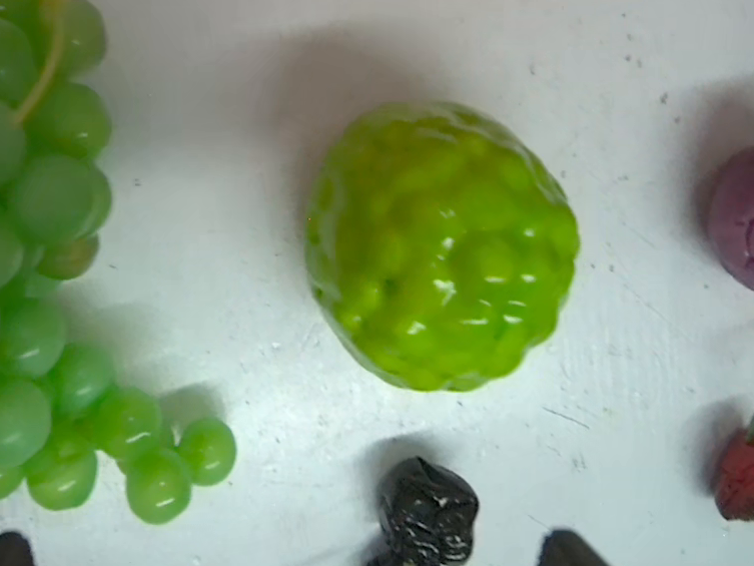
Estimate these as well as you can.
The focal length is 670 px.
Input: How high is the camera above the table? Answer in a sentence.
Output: The camera is 210 mm above the table.
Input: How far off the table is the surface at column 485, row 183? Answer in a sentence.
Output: The surface at column 485, row 183 is 64 mm above the table.
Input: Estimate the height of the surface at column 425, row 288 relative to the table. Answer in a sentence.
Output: Relative to the table, the height of the surface at column 425, row 288 is 65 mm.
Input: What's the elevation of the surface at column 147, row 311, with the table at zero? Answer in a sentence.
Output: Measured up from the table, the surface at column 147, row 311 is at 0 mm.
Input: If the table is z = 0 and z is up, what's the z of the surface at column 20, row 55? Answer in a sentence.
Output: Measured up from the table, the surface at column 20, row 55 is at 55 mm.
